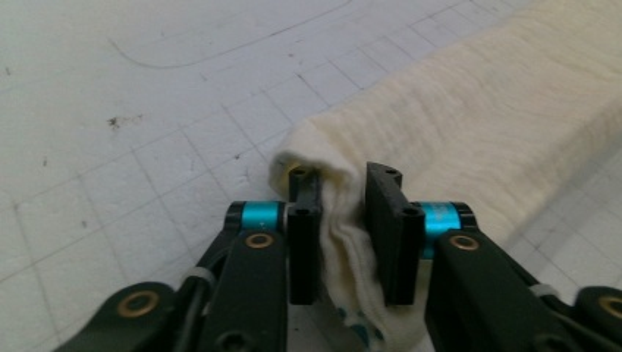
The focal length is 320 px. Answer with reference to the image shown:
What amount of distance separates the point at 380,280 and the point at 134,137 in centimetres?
10.8

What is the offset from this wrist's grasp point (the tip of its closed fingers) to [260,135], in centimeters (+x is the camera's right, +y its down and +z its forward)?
(-3.1, -2.4, 1.9)

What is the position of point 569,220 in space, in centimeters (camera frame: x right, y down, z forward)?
(10.2, 1.8, 12.4)

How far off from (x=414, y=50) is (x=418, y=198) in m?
0.100

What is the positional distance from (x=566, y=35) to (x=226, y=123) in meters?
0.211

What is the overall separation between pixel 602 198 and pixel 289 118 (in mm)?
135

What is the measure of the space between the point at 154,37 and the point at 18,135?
7.5cm

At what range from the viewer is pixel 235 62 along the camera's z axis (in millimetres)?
155

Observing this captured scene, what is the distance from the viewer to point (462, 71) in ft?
0.546

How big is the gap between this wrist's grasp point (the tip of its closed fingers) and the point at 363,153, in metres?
0.020

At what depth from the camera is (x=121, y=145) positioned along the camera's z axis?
124mm

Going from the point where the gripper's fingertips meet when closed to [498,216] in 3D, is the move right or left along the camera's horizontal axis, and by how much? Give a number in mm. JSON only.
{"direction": "right", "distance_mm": 52}

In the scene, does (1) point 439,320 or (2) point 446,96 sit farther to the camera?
(2) point 446,96

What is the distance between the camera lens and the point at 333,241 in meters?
0.092

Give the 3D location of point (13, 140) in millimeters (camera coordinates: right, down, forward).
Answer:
(-114, -14, 121)

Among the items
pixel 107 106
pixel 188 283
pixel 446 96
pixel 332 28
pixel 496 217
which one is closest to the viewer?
pixel 188 283

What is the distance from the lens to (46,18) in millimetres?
160

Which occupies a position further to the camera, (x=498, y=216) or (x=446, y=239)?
(x=498, y=216)

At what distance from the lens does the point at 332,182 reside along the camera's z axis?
102 mm

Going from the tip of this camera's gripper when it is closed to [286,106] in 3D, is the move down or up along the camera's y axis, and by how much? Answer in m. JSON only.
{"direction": "up", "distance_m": 0.039}

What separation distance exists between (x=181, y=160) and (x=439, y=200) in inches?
3.80

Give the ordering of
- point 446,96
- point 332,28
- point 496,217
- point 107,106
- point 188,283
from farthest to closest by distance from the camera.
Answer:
point 332,28 → point 446,96 → point 107,106 → point 496,217 → point 188,283

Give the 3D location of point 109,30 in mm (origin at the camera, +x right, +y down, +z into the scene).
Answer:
(-102, -74, 160)

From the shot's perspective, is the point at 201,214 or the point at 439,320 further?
the point at 201,214

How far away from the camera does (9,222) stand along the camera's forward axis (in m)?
0.104

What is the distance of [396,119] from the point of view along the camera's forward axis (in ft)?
0.443

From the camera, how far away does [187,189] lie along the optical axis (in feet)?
0.382
